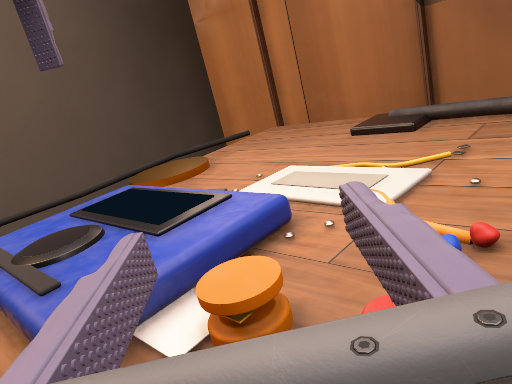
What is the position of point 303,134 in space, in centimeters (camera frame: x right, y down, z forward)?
(16.9, -20.4, 139.3)

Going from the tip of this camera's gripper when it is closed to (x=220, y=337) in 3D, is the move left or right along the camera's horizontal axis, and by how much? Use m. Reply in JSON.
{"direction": "left", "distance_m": 0.030}

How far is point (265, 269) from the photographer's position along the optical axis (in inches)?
15.97

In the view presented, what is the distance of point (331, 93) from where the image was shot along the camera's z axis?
1.563m

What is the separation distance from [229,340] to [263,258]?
0.094 metres

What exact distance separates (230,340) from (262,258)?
0.093 m

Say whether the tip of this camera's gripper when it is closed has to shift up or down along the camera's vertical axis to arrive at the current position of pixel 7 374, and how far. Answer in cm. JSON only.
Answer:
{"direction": "down", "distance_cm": 2.8}

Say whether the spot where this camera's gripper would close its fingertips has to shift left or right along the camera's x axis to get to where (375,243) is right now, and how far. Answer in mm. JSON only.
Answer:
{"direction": "right", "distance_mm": 45}

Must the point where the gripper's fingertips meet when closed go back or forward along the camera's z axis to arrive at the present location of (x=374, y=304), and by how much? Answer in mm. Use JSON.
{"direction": "forward", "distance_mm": 109}

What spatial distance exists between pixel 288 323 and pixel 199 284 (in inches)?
3.92

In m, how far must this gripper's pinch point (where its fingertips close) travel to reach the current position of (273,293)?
0.208

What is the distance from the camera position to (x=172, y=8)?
2242 millimetres

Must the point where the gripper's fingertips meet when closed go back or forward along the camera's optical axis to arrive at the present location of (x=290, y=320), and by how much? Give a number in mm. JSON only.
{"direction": "forward", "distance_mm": 217}

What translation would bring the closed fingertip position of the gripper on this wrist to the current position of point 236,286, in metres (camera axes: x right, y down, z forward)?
(-0.015, 0.075, 0.203)

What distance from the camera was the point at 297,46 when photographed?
62.51 inches

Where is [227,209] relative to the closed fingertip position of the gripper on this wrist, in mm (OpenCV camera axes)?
(-41, 10, 450)

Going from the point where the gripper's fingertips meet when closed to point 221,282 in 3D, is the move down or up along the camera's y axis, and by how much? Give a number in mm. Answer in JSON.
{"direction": "down", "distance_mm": 74}

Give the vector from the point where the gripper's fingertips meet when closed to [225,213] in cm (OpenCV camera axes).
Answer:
(-4.3, 1.5, 43.4)

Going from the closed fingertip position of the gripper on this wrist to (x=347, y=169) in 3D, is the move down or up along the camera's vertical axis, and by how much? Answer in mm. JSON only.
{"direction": "up", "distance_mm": 66}

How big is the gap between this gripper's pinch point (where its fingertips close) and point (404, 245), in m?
0.086
